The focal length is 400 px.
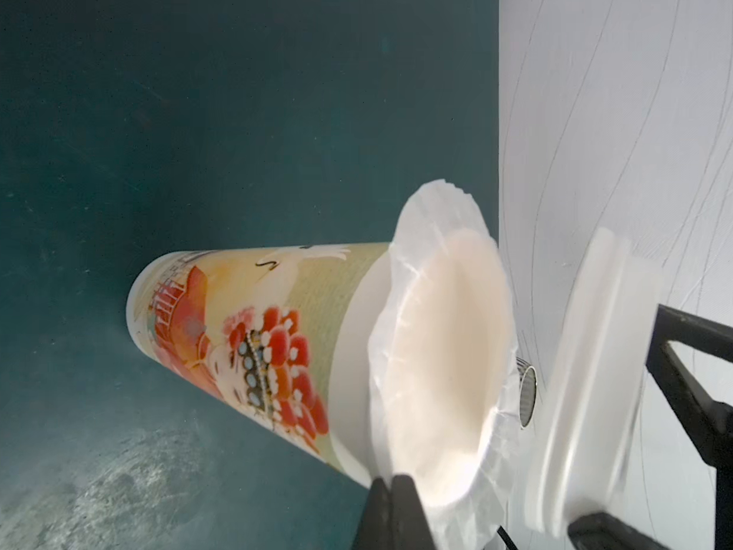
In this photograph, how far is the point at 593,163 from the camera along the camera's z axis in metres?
0.556

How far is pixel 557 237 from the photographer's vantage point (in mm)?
597

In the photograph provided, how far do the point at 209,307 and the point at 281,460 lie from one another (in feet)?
0.609

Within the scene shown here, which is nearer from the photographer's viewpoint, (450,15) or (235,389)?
(235,389)

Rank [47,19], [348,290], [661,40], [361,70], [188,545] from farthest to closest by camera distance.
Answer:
[661,40] → [361,70] → [188,545] → [47,19] → [348,290]

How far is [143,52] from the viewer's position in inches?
8.08

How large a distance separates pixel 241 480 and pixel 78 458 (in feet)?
0.332

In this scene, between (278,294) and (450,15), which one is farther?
(450,15)

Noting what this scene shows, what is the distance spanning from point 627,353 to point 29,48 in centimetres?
24.2

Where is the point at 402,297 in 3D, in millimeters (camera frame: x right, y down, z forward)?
(9, 5, 96)

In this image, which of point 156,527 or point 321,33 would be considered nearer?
point 156,527

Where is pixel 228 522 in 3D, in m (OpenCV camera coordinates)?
(-0.089, 0.151, 0.262)

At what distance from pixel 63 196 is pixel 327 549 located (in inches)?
12.39

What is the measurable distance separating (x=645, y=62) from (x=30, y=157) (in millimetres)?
644

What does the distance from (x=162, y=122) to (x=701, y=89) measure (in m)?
0.608

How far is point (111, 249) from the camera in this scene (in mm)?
200

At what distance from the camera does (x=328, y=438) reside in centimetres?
10.7

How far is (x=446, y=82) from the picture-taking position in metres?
0.444

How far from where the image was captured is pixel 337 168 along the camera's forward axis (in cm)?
31.7

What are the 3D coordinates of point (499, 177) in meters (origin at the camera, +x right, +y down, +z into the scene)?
(0.216, -0.147, 0.628)

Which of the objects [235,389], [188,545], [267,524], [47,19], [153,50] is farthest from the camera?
[267,524]

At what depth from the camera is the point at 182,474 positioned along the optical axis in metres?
0.236

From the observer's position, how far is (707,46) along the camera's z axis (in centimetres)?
46.7
